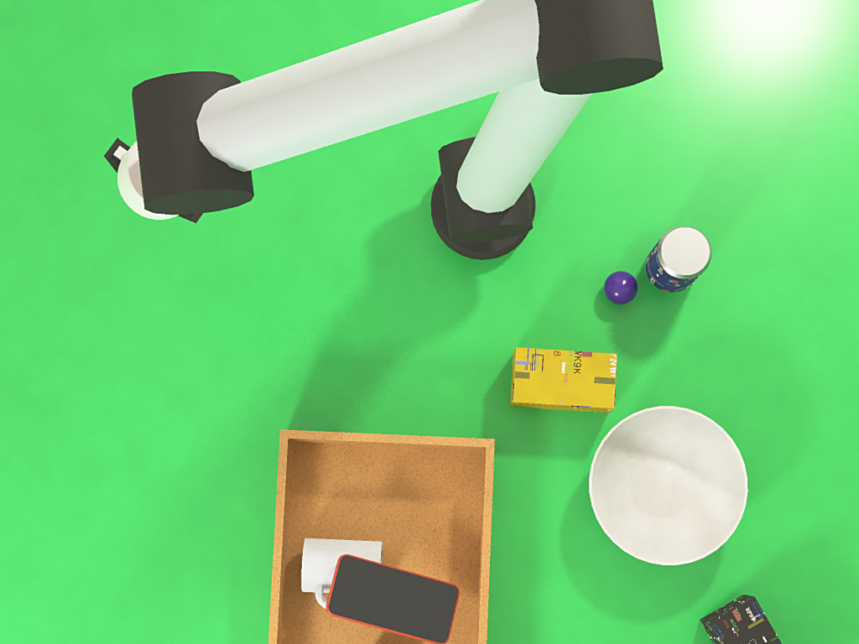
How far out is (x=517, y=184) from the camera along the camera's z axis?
5.981 feet

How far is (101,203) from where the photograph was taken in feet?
7.04

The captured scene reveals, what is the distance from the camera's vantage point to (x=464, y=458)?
6.893 feet

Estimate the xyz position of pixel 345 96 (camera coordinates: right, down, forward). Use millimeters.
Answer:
(-72, -191, 1427)

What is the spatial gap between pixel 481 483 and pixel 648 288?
1.070ft

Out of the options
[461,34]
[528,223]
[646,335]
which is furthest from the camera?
[646,335]

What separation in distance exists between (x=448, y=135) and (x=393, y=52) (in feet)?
2.47

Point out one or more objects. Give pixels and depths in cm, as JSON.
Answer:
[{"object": "phone", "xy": [393, 599], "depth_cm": 200.8}, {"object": "ball", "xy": [621, 288], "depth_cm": 208.7}]

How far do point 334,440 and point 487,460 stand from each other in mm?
188

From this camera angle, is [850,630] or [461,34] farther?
[850,630]

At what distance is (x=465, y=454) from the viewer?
2102mm

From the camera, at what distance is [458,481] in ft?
6.88

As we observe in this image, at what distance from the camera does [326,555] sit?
2.02 meters

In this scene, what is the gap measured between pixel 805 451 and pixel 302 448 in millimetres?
631

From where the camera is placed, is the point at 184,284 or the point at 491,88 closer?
the point at 491,88

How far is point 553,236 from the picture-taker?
2139 millimetres

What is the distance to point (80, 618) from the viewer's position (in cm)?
208.0

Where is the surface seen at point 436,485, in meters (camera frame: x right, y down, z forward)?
(0.009, 0.205, 2.097)
